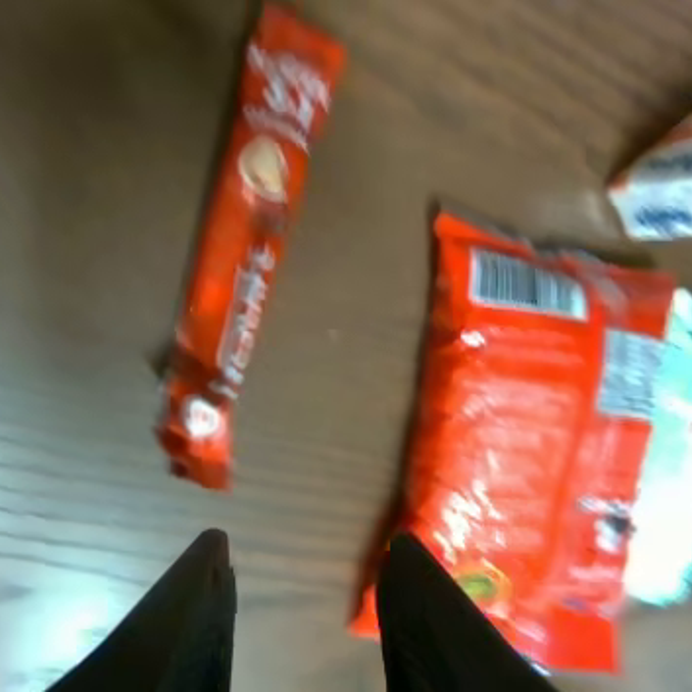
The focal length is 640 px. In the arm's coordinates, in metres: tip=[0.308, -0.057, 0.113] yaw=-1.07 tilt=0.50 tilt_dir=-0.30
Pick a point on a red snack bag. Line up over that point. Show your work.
Red snack bag: pixel (293, 61)
Where the gripper would land: (167, 410)
Gap right in the picture ≈ 0.042 m
Gap up in the picture ≈ 0.109 m
Picture right, in the arm's axes = (cos(yaw), sin(yaw)) = (cos(-1.07), sin(-1.07)) = (0.480, -0.877)
Picture up, in the arm's axes = (-sin(yaw), cos(yaw)) = (0.877, 0.480)
Move = gap right * picture right + gap up * picture up = 0.042 * (0.480, -0.877) + 0.109 * (0.877, 0.480) = (0.116, 0.015) m
New position = tip + move = (0.308, -0.057) + (0.116, 0.015) = (0.424, -0.042) m
Length of the move = sqrt(0.116^2 + 0.015^2) = 0.117 m
Lined up before moving (within 0.02 m)? 0.117 >= 0.02, so no
